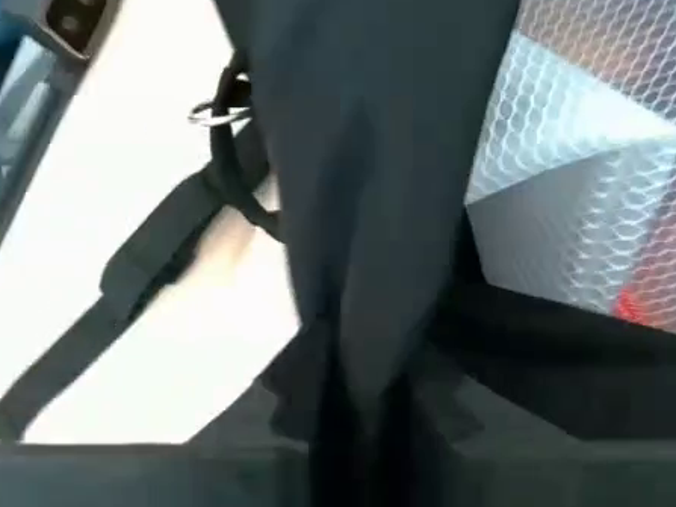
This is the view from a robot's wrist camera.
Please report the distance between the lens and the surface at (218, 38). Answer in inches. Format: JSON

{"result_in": 11.4}

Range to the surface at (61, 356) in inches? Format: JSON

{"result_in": 10.7}

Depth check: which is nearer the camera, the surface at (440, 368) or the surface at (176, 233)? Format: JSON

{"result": "surface at (440, 368)"}

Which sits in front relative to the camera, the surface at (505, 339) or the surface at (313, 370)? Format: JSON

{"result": "surface at (313, 370)"}

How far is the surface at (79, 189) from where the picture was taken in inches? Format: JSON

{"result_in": 11.1}

